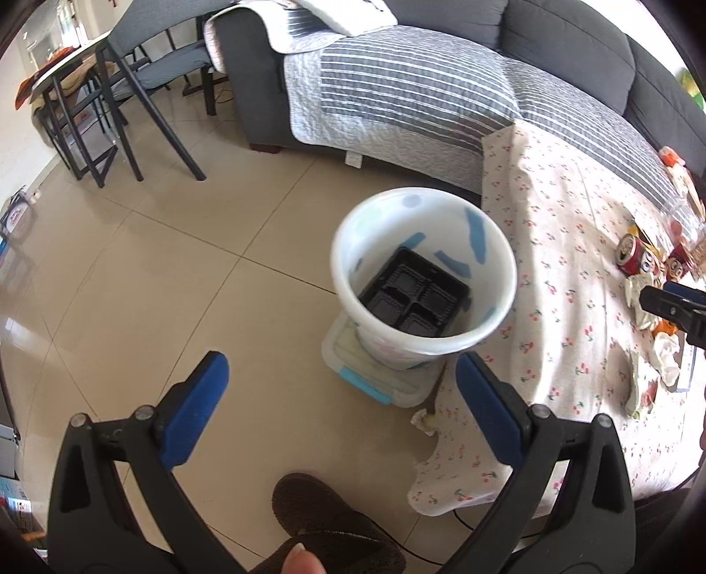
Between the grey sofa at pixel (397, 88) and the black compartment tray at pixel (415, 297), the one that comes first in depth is the black compartment tray.
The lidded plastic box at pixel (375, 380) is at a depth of 36.5 centimeters.
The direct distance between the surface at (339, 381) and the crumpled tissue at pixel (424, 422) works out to 17.7 centimeters.
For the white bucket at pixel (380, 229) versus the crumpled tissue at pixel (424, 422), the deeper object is the crumpled tissue.
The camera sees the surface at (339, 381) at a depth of 49.0 centimeters.
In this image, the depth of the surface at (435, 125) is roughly 49.8 centimeters.
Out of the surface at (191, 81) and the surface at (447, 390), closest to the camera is the surface at (447, 390).
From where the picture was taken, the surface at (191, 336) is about 53.5 centimeters away.
